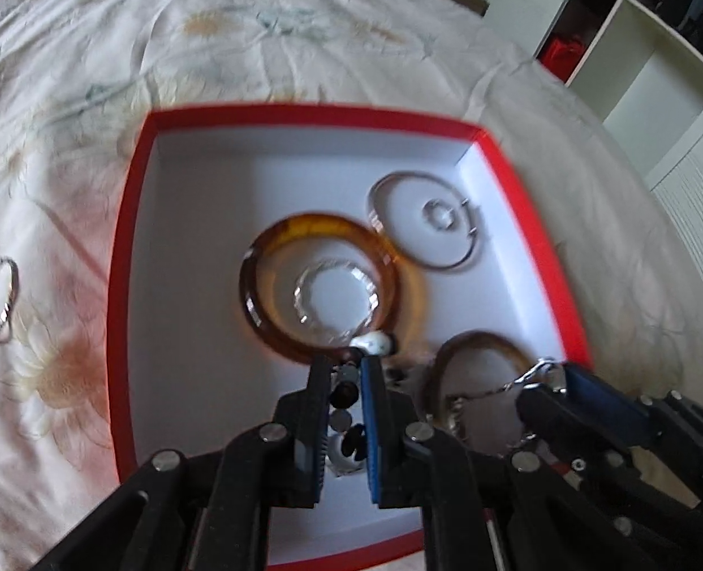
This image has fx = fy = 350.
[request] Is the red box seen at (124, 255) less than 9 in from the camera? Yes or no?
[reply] Yes
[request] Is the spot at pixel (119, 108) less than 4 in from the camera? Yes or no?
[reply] No
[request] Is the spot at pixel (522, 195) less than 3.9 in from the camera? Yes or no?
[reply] No
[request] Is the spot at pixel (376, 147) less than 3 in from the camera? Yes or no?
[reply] No
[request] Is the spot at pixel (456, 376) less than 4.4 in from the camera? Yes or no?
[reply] No
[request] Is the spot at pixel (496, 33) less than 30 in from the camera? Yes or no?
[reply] Yes
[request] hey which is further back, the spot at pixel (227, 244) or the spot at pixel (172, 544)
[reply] The spot at pixel (227, 244)
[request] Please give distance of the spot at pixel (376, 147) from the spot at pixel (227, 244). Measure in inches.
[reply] Roughly 4.2 in
